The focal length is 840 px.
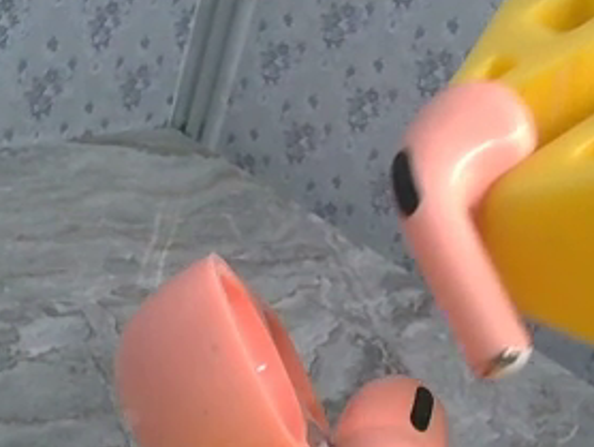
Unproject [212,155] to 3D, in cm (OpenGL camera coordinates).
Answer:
(-8.6, 6.9, -89.5)

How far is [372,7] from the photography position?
0.84 metres

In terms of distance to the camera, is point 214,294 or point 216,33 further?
point 216,33

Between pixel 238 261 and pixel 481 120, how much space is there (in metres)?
0.62

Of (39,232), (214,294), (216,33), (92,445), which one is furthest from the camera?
(216,33)

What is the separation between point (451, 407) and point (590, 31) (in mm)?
535

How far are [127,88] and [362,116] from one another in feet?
0.79

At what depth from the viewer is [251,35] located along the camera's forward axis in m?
0.93

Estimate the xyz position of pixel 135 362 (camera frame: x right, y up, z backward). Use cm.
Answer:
(-1.4, -1.2, -7.5)

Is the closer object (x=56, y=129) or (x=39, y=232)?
(x=39, y=232)

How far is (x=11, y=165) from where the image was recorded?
736 mm

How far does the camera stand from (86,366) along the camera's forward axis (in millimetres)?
525

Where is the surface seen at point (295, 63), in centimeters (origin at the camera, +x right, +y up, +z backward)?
(0.1, 16.6, -90.4)

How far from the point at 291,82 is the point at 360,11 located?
0.357 ft

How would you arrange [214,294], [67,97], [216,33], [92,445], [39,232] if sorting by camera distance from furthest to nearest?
[216,33], [67,97], [39,232], [92,445], [214,294]

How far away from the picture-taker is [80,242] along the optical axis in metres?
0.66

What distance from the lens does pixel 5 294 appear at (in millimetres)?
568

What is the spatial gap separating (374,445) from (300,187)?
858 mm

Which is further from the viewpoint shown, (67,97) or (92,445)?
(67,97)

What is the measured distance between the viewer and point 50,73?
0.80 metres

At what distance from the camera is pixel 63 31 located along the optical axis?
0.79 m

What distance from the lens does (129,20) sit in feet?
2.80

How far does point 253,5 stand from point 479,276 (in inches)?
34.42
